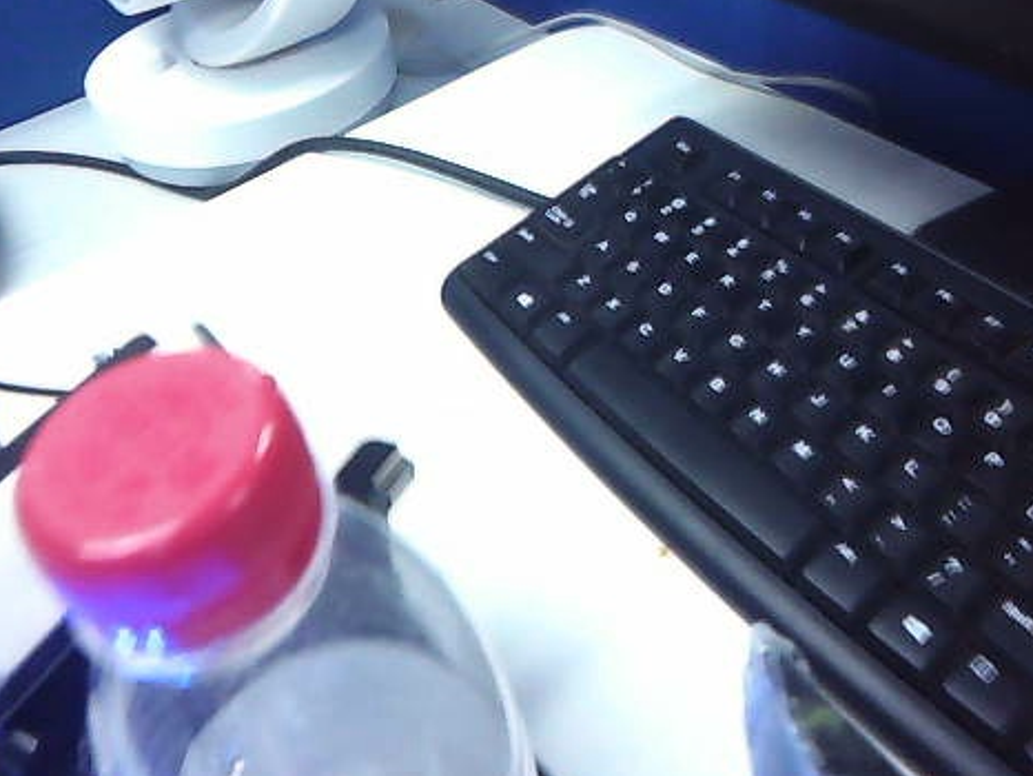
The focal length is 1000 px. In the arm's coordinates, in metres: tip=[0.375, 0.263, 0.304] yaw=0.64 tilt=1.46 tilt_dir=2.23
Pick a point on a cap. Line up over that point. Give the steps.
Cap: pixel (171, 499)
Spot straight below the gripper: below the picture
Gap right in the picture: about -0.018 m
Gap up in the picture: about 0.014 m
Picture right, in the arm's axes = (cos(yaw), sin(yaw)) = (cos(0.64), sin(0.64)) = (0.802, 0.597)
Picture up, in the arm's axes = (-sin(yaw), cos(yaw)) = (-0.597, 0.802)
Move = gap right * picture right + gap up * picture up = -0.018 * (0.802, 0.597) + 0.014 * (-0.597, 0.802) = (-0.023, 0.000) m
Goal = tip + move = (0.375, 0.263) + (-0.023, 0.000) = (0.352, 0.263) m
Length of the move = sqrt((-0.023)^2 + 0.000^2) = 0.023 m
Lined up before moving (within 0.02 m)? 0.023 >= 0.02, so no
